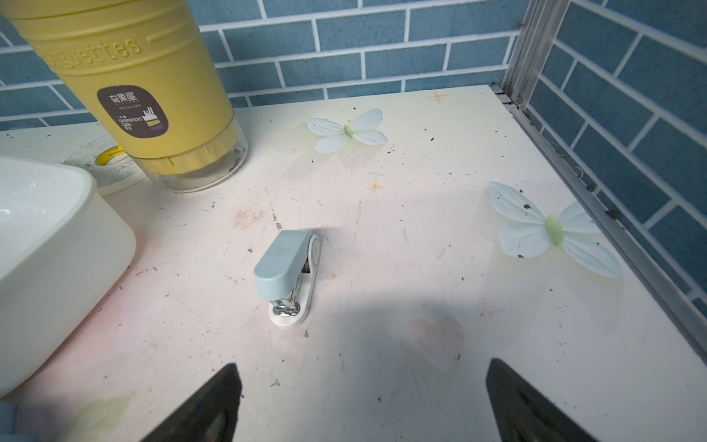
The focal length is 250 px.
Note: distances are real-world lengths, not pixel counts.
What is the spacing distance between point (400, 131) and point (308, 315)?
0.797 ft

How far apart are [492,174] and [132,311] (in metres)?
0.346

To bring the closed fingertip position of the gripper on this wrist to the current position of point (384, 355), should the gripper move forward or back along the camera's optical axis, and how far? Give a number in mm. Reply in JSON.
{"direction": "forward", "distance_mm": 69}

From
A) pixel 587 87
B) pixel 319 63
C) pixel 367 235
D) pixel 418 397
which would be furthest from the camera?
pixel 319 63

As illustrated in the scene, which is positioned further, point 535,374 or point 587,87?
point 587,87

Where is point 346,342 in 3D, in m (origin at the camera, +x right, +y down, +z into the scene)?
(-0.007, 0.072, 0.170)

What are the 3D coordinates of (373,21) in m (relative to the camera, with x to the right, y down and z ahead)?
(0.022, -0.263, 0.337)

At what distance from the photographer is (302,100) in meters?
0.407

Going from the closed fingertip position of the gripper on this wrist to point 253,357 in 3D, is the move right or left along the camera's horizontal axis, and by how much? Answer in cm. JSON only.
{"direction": "left", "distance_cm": 7.1}

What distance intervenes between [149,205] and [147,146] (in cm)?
7.2

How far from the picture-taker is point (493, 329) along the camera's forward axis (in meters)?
0.171

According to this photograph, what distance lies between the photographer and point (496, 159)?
0.278 metres

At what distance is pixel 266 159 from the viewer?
0.302 m

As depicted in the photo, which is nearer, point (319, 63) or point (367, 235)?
point (367, 235)

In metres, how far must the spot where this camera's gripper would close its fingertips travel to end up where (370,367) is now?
0.073

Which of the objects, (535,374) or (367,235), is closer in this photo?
(535,374)

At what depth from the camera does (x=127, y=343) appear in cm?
17.9

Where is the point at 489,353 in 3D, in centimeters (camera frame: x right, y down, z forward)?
(8.6, 7.5, 16.1)

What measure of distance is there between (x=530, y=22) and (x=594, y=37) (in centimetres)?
9.0

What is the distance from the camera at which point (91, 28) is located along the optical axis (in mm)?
162

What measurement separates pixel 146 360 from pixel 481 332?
232 mm

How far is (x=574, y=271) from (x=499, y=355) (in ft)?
0.312

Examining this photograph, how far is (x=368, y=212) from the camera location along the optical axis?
242mm

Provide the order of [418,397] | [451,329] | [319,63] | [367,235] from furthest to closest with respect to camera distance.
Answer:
1. [319,63]
2. [367,235]
3. [451,329]
4. [418,397]

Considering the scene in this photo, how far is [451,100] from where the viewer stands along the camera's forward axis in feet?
1.161

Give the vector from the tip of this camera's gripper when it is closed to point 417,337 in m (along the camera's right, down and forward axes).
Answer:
(0.040, 0.018, 0.075)

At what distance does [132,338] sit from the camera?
0.182 meters
